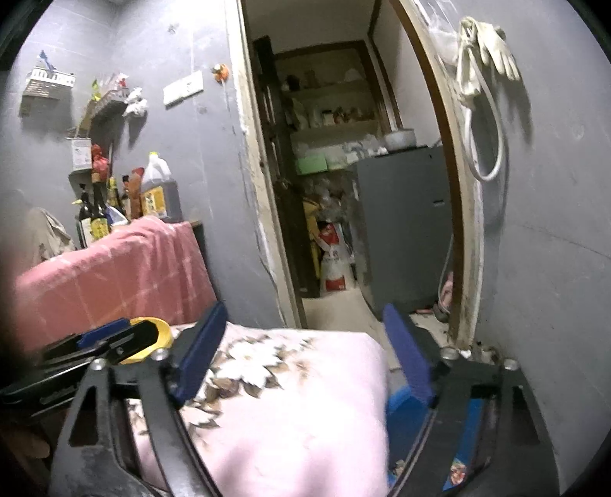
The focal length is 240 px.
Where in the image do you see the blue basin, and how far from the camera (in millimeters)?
[403,412], 323 millimeters

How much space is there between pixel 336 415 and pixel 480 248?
2.535 ft

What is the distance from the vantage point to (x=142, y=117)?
675 millimetres

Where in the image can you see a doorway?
(345, 191)

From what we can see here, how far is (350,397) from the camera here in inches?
9.88

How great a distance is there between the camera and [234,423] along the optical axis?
236 mm

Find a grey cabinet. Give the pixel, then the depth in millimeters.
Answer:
(403, 230), 1067 millimeters

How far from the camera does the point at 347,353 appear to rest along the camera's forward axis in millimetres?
338

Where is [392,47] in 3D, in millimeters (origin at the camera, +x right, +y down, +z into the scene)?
(611, -1374, 1113)

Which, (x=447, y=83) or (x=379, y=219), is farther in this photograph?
(x=379, y=219)

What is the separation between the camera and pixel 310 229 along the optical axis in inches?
65.49

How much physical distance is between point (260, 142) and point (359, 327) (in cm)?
102.8

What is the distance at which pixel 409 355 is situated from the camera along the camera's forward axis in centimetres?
8.4

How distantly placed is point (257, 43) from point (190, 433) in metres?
2.079

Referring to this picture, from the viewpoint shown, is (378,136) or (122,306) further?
(378,136)

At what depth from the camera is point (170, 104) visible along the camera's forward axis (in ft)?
2.156

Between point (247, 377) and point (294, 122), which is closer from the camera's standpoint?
point (247, 377)

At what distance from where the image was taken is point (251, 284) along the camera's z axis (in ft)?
2.632

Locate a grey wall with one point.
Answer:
[558,249]

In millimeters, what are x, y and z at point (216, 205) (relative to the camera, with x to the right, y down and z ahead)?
(-294, -143, 743)

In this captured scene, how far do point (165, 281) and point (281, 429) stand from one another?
462mm
